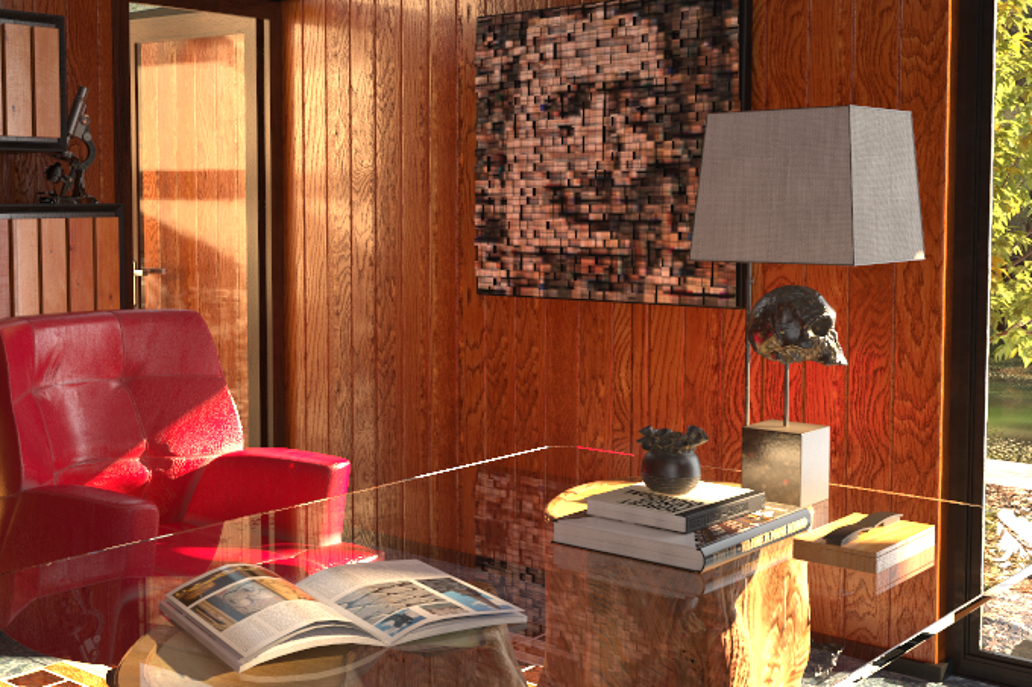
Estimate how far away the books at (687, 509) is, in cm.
229.5
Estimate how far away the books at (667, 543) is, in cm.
228.3
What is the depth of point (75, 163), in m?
3.949
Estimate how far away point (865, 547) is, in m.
2.152
